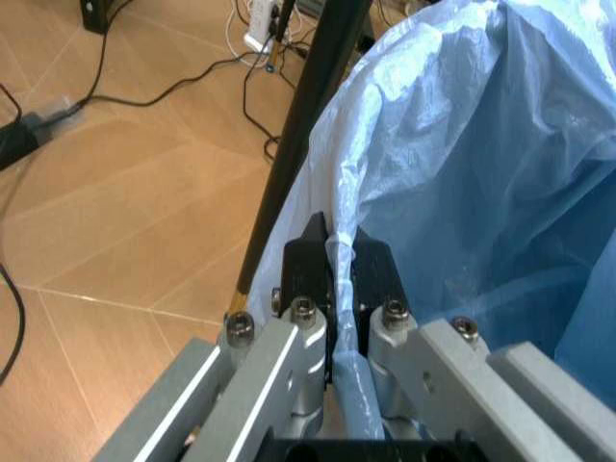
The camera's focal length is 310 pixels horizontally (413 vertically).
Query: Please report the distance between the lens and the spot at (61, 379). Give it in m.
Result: About 0.512 m.
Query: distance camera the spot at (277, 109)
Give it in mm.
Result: About 1032 mm.
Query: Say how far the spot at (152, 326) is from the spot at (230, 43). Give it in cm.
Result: About 83.7 cm.
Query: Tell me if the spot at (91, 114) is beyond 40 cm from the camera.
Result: Yes.
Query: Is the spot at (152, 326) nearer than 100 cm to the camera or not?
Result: Yes.
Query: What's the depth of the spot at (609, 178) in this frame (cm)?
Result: About 14.1 cm.
